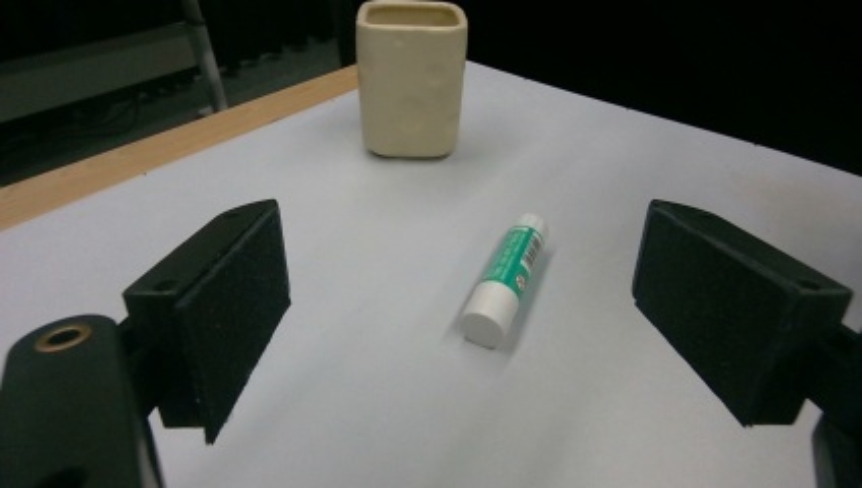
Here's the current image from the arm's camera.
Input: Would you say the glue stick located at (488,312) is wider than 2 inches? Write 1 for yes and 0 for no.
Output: 0
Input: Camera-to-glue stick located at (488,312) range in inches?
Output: 8.9
